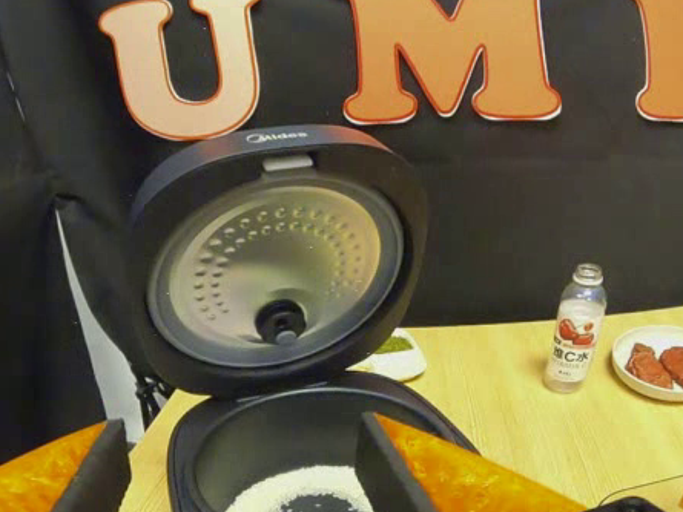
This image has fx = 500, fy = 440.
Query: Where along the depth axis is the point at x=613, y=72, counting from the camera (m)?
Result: 0.672m
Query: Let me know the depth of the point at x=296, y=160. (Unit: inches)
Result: 12.0in
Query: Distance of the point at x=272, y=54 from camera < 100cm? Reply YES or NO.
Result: YES
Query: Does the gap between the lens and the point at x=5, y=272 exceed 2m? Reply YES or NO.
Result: NO
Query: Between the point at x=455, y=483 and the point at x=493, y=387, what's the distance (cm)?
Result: 61.3cm
